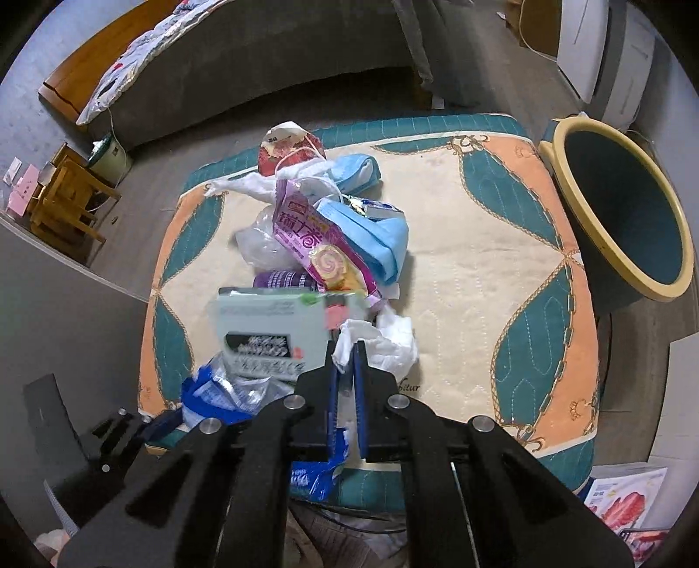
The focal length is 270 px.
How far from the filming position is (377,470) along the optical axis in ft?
0.560

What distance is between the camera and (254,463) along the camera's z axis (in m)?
0.052

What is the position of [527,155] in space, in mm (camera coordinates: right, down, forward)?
(204, -147, 225)

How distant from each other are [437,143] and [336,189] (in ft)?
0.456

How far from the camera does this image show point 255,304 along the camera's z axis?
18.4cm

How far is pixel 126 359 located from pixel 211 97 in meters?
0.896

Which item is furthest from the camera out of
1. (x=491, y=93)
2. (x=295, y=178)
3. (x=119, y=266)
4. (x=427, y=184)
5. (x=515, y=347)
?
(x=119, y=266)

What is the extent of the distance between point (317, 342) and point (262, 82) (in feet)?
2.739

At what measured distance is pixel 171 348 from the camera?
0.262 m

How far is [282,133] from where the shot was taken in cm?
26.8

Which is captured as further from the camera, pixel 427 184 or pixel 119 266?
pixel 119 266

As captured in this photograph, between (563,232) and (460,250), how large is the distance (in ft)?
0.368

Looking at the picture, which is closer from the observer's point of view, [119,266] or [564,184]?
[564,184]

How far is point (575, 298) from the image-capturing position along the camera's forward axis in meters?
0.167

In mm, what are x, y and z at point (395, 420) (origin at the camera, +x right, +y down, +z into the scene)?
(15, 41, 73)

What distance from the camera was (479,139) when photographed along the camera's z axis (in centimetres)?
24.4

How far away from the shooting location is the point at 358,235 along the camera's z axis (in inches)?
7.36

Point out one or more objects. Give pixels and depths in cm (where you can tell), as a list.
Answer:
- quilted cushion [459, 245]: 22.0 cm
- dark bin [621, 210]
- white tissue [385, 341]
